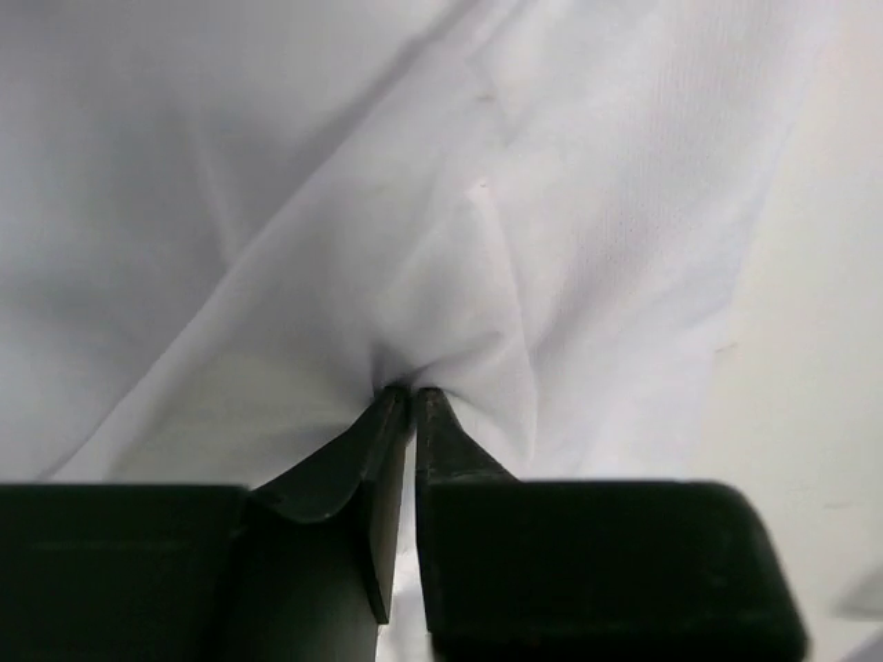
From the end effector fingertips to the white cloth at <483, 207> it is 0.055 m.
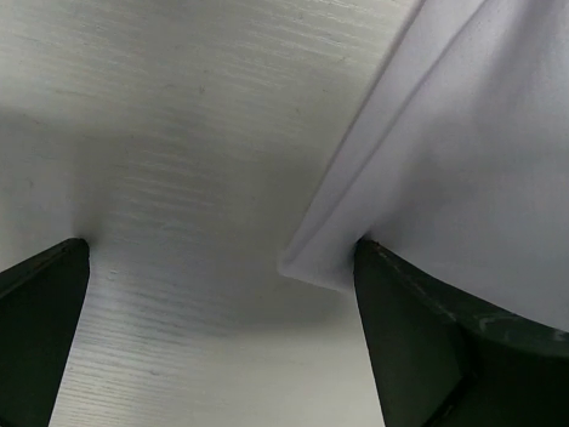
From the end effector fingertips to the white t-shirt at <512, 143> it is 0.090 m.
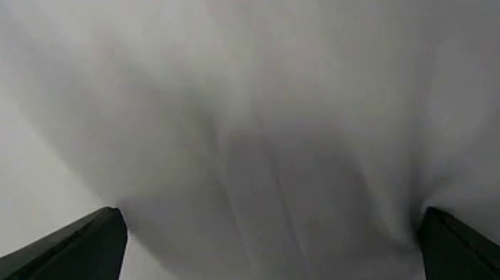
From the end effector fingertips to the shirt at <310, 24> it is 0.053 m.
